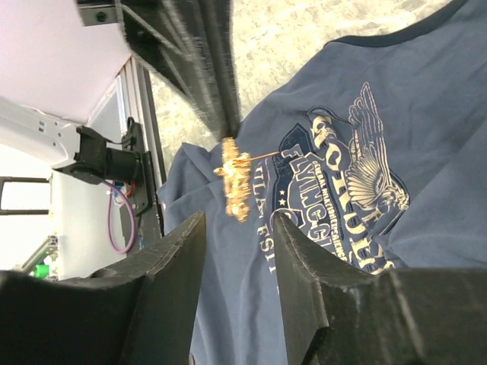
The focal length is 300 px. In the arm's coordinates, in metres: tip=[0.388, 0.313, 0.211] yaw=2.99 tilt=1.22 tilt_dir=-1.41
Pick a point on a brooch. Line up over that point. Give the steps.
Brooch: pixel (237, 183)
Going straight down, the gripper lands at: (367, 234)
Offset right in the picture: about 0.013 m, ignoring height (the point only appears left of the landing spot because of the viewpoint)
Offset up in the picture: about 0.013 m
Picture right, in the arm's axes = (cos(yaw), sin(yaw)) = (cos(2.99), sin(2.99)) = (-0.989, 0.151)
Picture up, in the arm's axes = (-sin(yaw), cos(yaw)) = (-0.151, -0.989)
Move = offset right * picture right + offset up * picture up = 0.013 * (-0.989, 0.151) + 0.013 * (-0.151, -0.989) = (-0.015, -0.011) m
Target = tip + move = (0.388, 0.313) + (-0.015, -0.011) = (0.373, 0.302) m
Length of the move = sqrt((-0.015)^2 + (-0.011)^2) = 0.019 m
Lined up before the move (within 0.02 m)? 0.019 < 0.02, so yes
